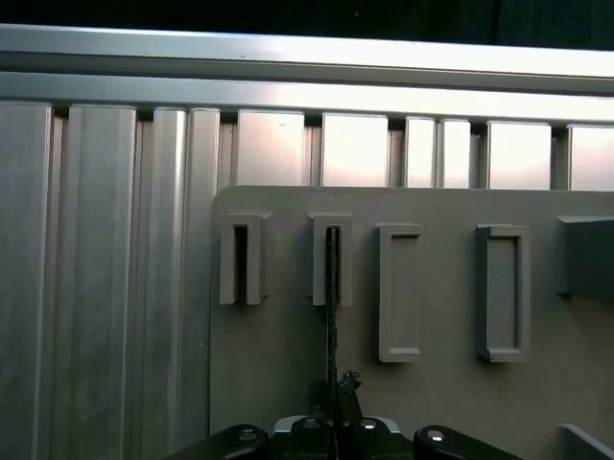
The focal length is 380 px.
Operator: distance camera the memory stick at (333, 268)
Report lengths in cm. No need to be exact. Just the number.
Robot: 15
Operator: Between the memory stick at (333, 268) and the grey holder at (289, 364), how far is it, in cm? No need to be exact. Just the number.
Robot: 5
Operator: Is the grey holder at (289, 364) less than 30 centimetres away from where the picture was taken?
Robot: yes
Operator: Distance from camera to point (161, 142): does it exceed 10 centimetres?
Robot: yes
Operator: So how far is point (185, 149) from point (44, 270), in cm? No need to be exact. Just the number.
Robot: 9
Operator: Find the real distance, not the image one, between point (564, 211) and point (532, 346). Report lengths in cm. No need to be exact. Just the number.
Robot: 6
